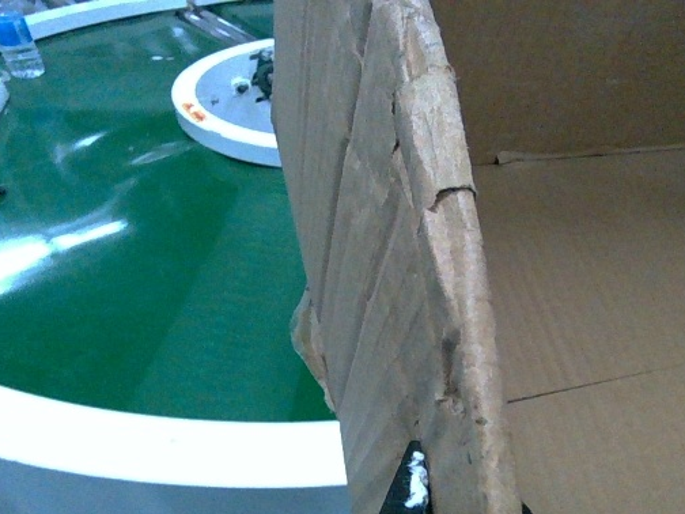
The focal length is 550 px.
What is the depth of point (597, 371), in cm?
28.5
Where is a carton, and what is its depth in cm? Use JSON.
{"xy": [561, 295], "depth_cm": 30.5}
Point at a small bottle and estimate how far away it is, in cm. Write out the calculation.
Position in the image: (21, 55)
Edge pixels: (2, 51), (32, 38)
Size in pixels = √((32 - 2)² + (51 - 38)²) = 33 px
True size ≈ 5.9 cm
Distance = focal length × true size / size in pixels = 550 × 5.9 / 33 = 98.3 cm
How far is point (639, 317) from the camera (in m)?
0.306
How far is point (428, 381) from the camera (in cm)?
8.1
